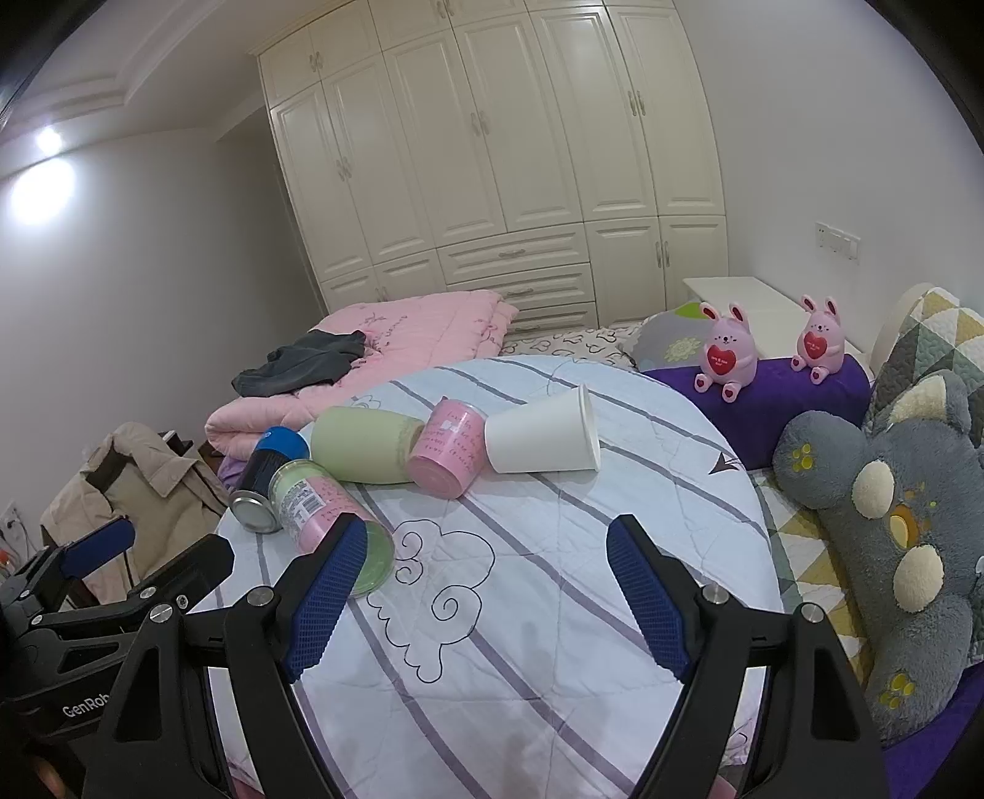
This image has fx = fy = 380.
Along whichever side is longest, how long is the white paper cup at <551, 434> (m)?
0.091 m

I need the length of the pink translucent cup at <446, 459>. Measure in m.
0.085 m

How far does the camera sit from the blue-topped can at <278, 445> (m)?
0.375 m

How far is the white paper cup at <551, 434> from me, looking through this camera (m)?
0.297 m

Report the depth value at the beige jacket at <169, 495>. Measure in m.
0.672 m

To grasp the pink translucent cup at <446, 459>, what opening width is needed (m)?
0.060 m

